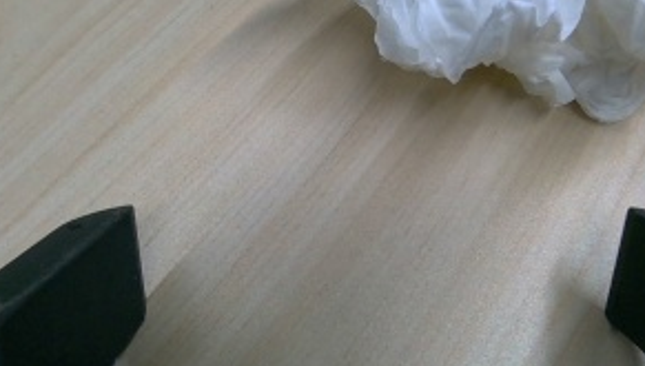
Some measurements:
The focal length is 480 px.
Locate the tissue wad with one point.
[553, 7]

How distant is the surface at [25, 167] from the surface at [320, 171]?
about 6.9 cm

